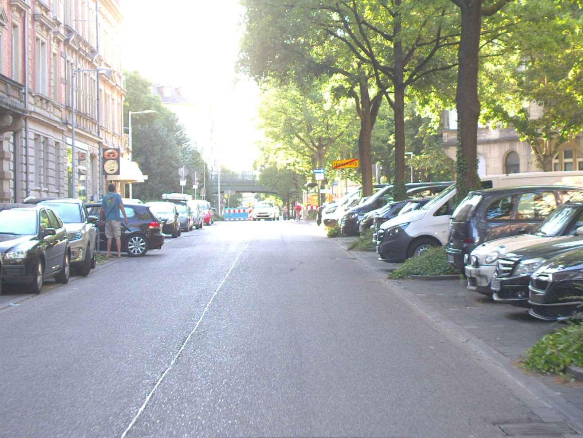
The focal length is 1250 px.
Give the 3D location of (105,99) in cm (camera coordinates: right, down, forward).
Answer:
(-961, -614, 6467)

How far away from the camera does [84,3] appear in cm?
5836

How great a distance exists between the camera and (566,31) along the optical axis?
35184mm

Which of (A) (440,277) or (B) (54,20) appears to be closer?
(A) (440,277)

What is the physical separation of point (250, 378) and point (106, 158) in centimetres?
5585

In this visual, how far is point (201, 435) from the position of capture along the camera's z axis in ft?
26.5

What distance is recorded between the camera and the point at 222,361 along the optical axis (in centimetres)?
1177

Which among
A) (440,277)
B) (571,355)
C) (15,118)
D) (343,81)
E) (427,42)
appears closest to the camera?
(571,355)

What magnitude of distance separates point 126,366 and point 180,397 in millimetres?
1917

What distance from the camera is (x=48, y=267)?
2096 cm

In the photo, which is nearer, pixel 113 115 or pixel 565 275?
pixel 565 275

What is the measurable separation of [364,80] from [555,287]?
104ft

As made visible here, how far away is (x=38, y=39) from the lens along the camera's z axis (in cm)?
4701

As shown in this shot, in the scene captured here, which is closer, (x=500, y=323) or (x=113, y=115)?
(x=500, y=323)

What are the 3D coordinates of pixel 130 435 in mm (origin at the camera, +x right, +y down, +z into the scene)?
(-1035, 1383, 8069)

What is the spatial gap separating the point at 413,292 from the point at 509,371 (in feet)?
29.4

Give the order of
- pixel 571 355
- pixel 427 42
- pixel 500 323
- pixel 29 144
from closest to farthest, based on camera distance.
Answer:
pixel 571 355 → pixel 500 323 → pixel 427 42 → pixel 29 144

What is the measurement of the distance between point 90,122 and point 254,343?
158ft

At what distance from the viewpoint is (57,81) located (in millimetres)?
50784

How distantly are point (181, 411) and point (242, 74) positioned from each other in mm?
39526

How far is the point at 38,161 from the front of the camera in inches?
1845

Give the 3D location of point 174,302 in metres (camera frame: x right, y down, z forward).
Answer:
(-1.70, 1.21, 18.20)

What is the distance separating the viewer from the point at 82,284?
2294cm
